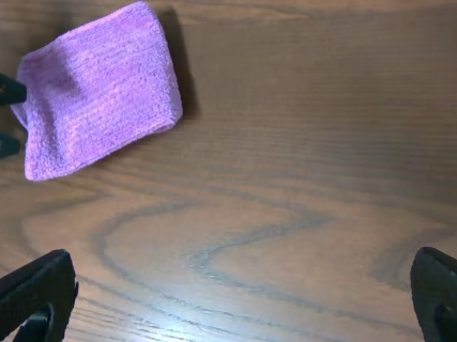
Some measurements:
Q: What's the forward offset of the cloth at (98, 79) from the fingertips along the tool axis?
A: 0.23 metres.
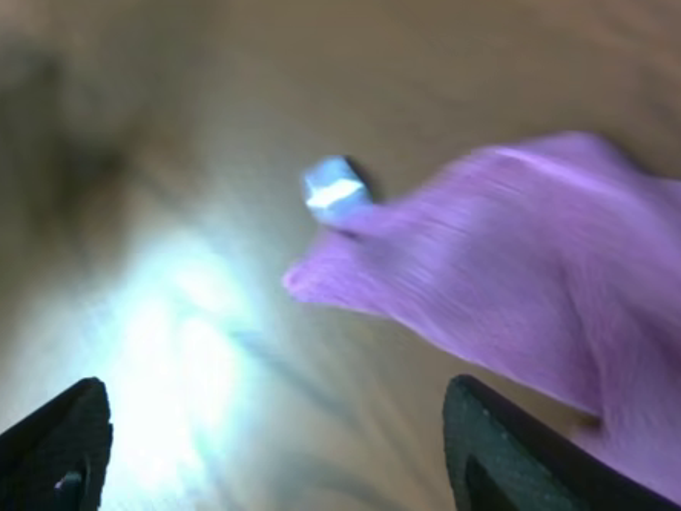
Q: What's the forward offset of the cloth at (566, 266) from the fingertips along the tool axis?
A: 0.11 metres.
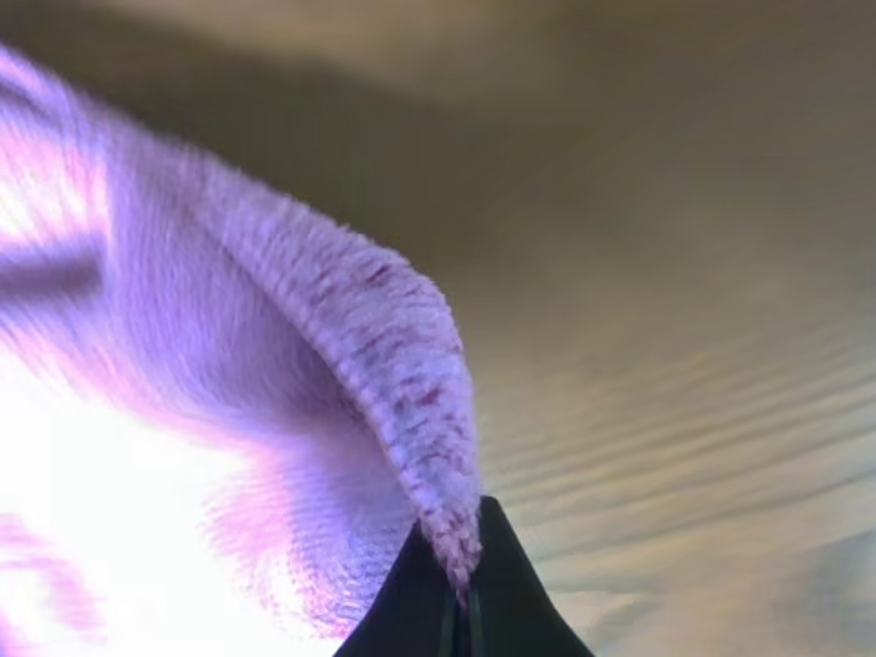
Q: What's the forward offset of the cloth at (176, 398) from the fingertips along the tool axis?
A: 0.08 metres.
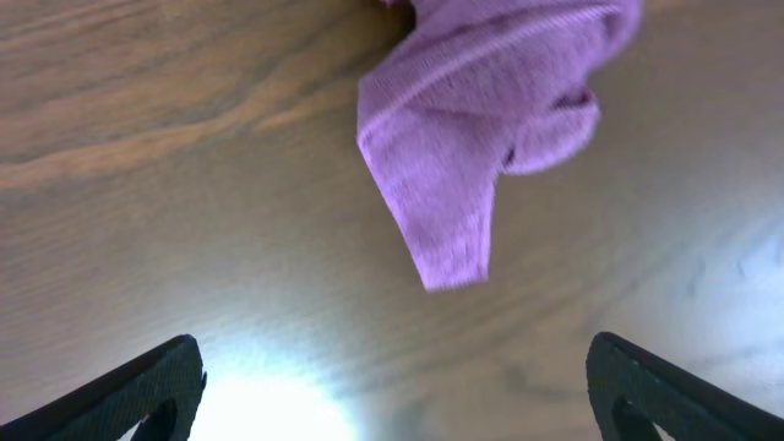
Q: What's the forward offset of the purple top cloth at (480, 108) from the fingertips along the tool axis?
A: 0.13 metres.
